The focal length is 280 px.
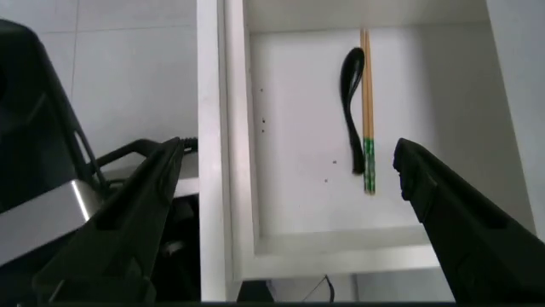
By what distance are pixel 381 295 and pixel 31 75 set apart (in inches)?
23.08

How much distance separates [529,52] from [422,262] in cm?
17.4

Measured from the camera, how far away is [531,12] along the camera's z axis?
19.2cm

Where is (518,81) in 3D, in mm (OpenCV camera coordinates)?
(186, -55, 204)

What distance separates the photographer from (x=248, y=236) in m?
0.229

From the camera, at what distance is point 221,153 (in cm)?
21.5

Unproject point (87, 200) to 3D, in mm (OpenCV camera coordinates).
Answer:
(-197, 50, 301)

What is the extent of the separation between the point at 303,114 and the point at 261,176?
106 mm

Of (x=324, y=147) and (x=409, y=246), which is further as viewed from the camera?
(x=324, y=147)

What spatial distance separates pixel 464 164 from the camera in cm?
37.3

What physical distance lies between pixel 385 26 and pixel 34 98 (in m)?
0.468

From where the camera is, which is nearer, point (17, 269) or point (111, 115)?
point (17, 269)

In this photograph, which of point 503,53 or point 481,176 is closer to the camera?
point 503,53

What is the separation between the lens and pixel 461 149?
1.236 ft

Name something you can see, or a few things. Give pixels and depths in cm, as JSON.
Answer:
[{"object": "spoon", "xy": [349, 93], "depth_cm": 38.4}]

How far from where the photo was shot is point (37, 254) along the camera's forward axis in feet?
0.947

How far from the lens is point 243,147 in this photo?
24.4 cm

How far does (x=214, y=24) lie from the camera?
0.742 feet
